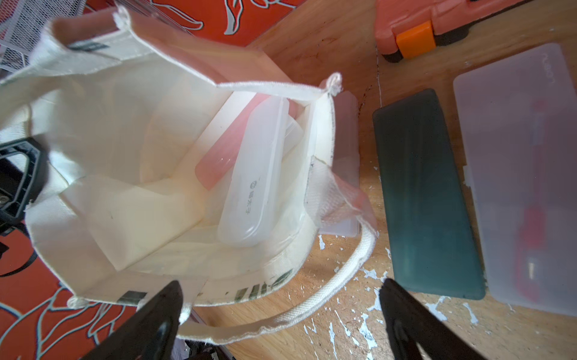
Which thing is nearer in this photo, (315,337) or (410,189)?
(410,189)

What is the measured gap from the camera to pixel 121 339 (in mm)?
63

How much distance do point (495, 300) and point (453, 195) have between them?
0.09 m

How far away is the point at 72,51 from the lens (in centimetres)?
11.4

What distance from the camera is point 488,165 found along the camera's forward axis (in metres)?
0.18

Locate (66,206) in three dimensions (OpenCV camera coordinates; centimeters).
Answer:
(-20.9, 2.8, 19.5)

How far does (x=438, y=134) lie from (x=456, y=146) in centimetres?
2.6

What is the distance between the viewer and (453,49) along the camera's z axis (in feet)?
0.78

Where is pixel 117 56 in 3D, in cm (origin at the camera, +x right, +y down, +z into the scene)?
(-10.4, -7.0, 12.7)

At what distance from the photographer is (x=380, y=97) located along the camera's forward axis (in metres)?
0.29

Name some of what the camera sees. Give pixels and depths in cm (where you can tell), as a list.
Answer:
- pink case [215,164]
- translucent white pencil case [252,184]
- frosted case [517,174]: 17.1 cm
- dark green case [428,199]: 20.4 cm

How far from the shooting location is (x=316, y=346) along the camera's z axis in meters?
0.27

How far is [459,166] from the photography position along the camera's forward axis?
20.4 centimetres

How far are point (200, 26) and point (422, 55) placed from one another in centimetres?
66.4

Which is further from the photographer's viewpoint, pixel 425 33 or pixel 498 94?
pixel 425 33

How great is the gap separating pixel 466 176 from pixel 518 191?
0.04m

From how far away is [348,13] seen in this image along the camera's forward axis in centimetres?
36.7

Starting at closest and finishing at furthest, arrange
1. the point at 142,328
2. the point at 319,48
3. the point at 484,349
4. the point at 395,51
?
the point at 142,328 < the point at 484,349 < the point at 395,51 < the point at 319,48
